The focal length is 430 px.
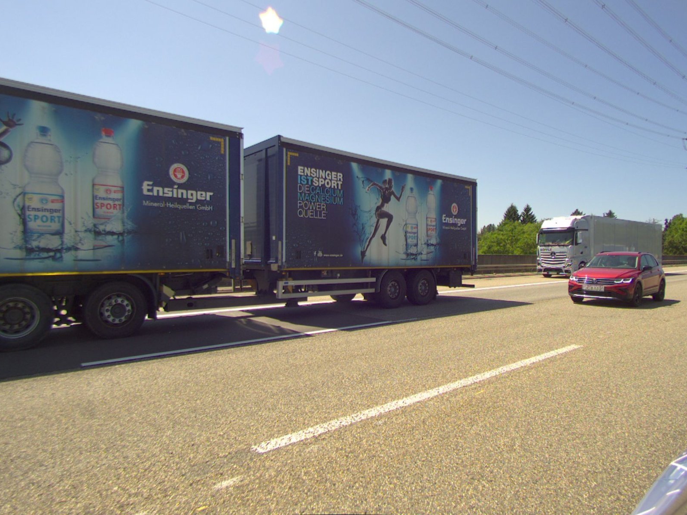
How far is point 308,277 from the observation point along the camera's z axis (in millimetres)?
10482

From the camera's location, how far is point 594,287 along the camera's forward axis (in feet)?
42.4

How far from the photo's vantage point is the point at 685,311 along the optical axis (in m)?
11.2

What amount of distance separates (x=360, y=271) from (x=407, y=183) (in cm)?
275

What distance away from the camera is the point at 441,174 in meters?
13.1

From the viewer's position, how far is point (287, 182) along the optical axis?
9.43m

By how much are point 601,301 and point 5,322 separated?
15.1 m

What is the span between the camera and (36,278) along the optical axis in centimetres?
706

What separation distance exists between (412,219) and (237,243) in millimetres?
5437

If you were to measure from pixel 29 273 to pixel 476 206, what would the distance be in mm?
12140

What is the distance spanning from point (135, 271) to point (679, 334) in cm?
1005

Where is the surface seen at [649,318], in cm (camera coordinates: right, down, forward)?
(720, 137, 1008)

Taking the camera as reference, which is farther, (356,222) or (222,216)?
(356,222)

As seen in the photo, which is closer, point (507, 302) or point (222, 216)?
point (222, 216)

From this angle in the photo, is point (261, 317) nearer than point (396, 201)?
Yes

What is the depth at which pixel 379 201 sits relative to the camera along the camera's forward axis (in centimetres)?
1124

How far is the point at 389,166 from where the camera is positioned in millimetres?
11486

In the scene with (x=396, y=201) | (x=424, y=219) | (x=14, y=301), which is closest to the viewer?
(x=14, y=301)

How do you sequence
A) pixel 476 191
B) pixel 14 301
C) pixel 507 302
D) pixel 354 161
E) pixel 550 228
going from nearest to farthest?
pixel 14 301 < pixel 354 161 < pixel 507 302 < pixel 476 191 < pixel 550 228

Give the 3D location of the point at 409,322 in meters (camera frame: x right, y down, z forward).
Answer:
(1.43, 1.34, 9.20)

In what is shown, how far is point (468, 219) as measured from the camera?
13920 millimetres

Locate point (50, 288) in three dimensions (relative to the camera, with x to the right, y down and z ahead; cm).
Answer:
(-498, 50, 724)

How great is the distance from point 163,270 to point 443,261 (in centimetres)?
824
